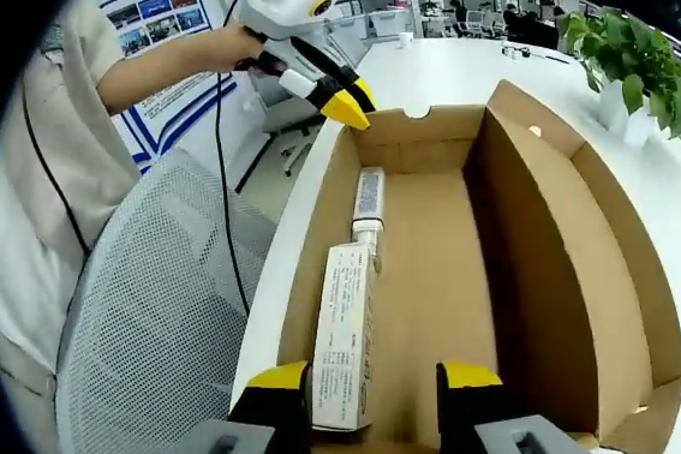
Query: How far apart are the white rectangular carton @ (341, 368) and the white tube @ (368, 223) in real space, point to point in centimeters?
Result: 13.5 cm
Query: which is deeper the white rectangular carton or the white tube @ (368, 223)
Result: The white tube
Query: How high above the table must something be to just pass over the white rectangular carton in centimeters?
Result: 6.4 cm
